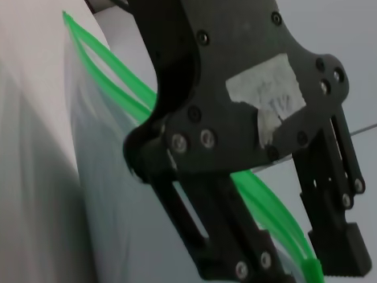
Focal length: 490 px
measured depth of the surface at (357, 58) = 61.6 cm.
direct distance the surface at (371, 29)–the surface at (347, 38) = 3.5 cm.
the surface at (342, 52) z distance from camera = 63.1 cm.
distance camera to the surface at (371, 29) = 64.3 cm.
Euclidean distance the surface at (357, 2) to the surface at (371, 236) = 36.8 cm.
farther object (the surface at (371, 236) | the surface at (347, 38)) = The surface at (347, 38).
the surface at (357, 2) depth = 68.3 cm.
